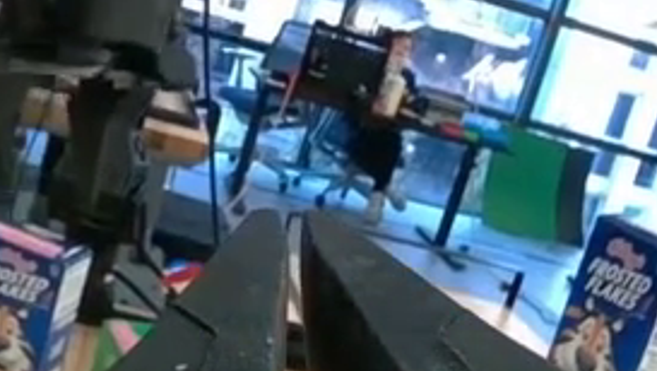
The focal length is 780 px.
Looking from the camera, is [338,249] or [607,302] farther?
[607,302]

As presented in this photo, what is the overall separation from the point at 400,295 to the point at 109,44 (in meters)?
0.383

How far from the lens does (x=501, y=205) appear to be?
5.072 m

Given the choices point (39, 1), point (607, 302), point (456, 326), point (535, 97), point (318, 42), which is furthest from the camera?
point (535, 97)

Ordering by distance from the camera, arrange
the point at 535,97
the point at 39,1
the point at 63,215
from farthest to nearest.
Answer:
the point at 535,97 > the point at 63,215 > the point at 39,1

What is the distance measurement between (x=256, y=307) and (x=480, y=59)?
511.3cm

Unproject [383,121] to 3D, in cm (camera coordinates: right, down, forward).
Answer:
(30.8, -38.2, 464.1)

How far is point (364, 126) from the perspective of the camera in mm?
4637

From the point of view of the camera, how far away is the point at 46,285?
1.742 feet

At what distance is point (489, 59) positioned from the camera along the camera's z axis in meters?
5.047

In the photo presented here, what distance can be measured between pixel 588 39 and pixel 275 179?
7.144 feet

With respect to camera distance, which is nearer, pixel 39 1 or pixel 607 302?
pixel 39 1

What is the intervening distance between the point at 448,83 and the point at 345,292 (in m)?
5.052

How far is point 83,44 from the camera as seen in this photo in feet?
1.389

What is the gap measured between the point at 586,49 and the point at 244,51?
2.177 meters

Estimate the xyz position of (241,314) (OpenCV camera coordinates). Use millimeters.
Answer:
(-8, 12, 74)

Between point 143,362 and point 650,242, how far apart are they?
400 mm

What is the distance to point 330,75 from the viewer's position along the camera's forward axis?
4.460m

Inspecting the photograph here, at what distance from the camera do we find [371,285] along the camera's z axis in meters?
0.083

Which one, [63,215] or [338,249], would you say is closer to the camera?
[338,249]

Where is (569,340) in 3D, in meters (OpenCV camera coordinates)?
(0.133, 0.086, 0.468)

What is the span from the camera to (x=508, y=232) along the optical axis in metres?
5.111

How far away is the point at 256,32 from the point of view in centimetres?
470.5
